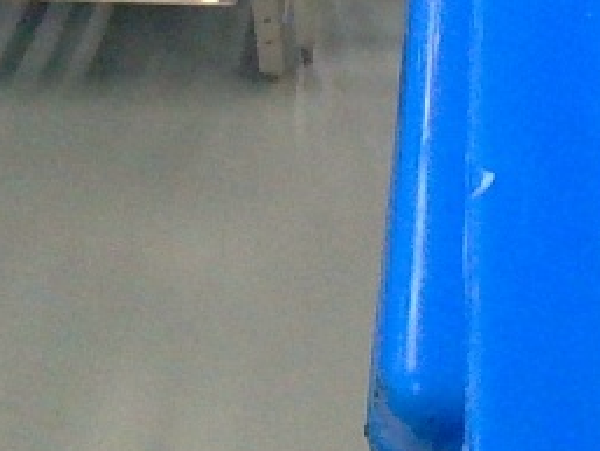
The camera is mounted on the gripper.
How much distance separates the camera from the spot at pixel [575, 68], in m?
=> Close to 0.081 m.
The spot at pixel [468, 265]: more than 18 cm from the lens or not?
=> No.
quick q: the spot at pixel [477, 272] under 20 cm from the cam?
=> Yes.
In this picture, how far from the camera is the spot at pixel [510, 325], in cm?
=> The depth is 7.3 cm.
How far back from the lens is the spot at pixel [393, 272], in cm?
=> It's roughly 8.7 cm from the lens.
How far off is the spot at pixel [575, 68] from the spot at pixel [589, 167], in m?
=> They're about 0.010 m apart.
